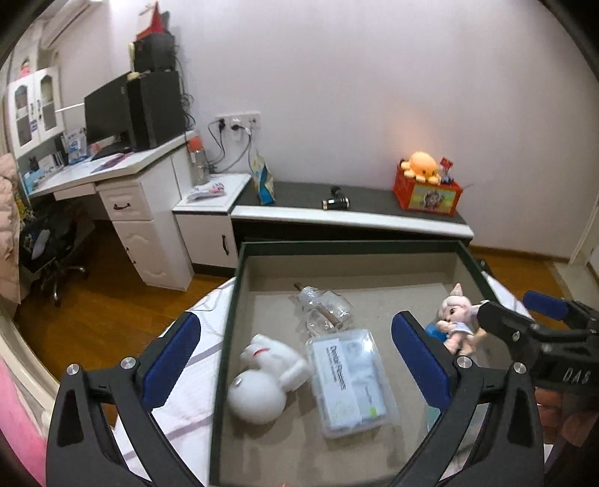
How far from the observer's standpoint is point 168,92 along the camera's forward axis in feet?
2.64

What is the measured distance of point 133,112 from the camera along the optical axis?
2.338ft

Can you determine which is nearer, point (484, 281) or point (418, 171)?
point (484, 281)

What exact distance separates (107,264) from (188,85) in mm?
1324

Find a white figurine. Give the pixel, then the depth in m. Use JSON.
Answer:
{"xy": [261, 378], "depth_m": 0.144}

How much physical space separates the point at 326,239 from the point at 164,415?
35.83 inches

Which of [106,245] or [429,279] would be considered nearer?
[429,279]

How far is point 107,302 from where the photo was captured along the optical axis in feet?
3.39

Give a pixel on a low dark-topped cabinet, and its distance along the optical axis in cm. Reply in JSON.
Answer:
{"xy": [352, 209], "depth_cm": 100.4}

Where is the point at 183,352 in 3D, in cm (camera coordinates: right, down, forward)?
(-4.8, 4.6, 8.5)

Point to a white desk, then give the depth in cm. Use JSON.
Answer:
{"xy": [112, 175], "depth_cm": 70.0}

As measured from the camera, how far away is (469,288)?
224mm

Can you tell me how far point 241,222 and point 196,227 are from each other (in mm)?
235

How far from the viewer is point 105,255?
1.35m

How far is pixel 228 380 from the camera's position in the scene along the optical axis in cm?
14.6

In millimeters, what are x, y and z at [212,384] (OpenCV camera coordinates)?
(-76, 128, 177)

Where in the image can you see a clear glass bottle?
(323, 307)

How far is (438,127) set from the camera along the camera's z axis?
36.43 inches

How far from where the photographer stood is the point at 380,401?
138 millimetres

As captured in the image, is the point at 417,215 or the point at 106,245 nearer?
the point at 417,215

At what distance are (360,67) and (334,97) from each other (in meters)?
0.21

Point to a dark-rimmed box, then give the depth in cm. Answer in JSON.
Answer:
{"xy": [347, 247], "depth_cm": 25.4}
